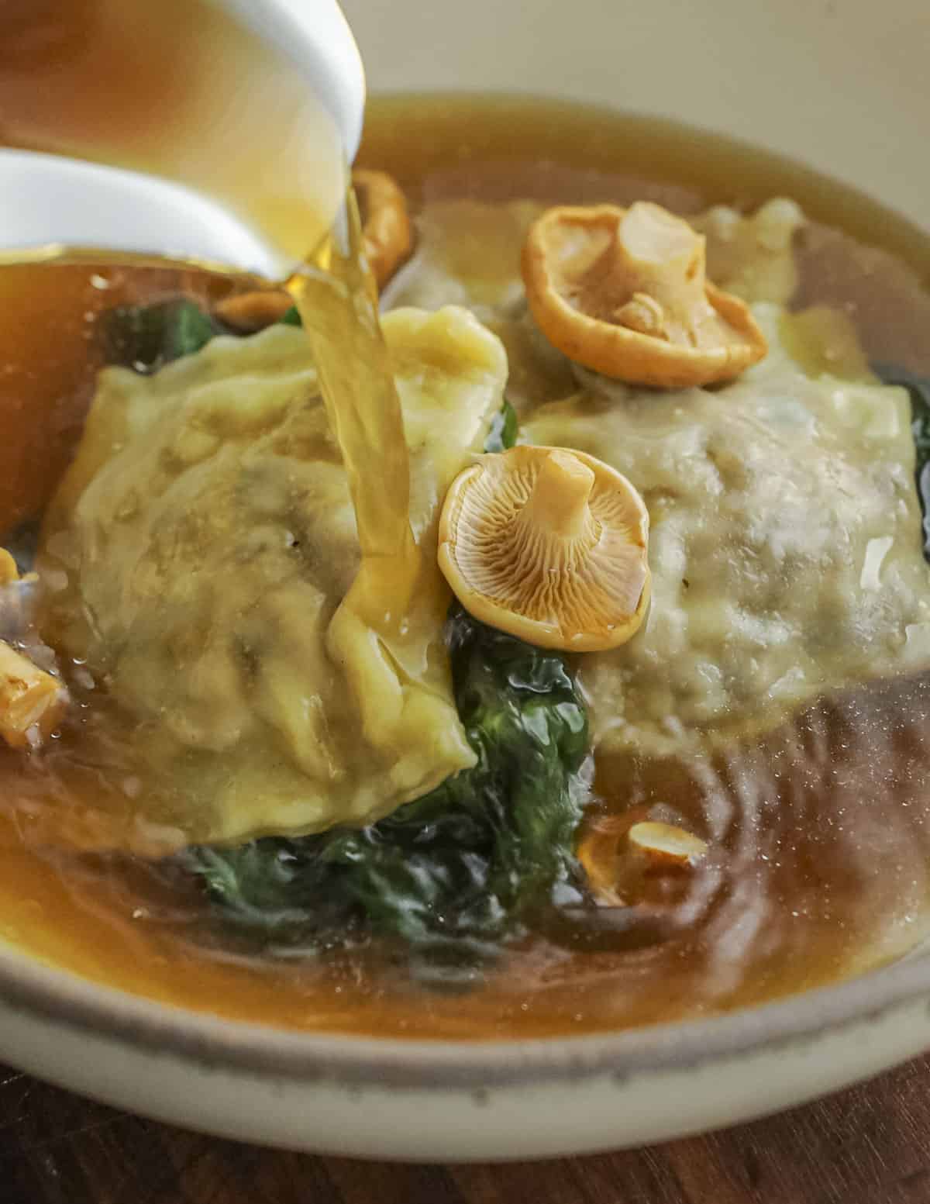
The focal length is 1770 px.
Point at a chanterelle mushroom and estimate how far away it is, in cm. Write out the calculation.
Pixel: (635, 298)
Edge pixels: (527, 235), (753, 363)
Apparent size = sqrt((753 - 527)^2 + (363 - 235)^2) = 260 px
Real size ≈ 3.2 cm
Distance = focal length * real size / apparent size = 1770 * 3.2 / 260 = 21.8 cm
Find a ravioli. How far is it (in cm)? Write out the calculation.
Pixel: (263, 579)
Edge pixels: (249, 836), (278, 326)
Apparent size = sqrt((278 - 249)^2 + (836 - 326)^2) = 511 px
Real size ≈ 5.6 cm
Distance = focal length * real size / apparent size = 1770 * 5.6 / 511 = 19.4 cm
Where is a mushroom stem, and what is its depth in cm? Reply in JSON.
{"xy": [561, 496], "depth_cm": 17.9}
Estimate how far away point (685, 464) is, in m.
0.201
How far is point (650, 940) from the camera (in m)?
0.180
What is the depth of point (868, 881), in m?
0.184
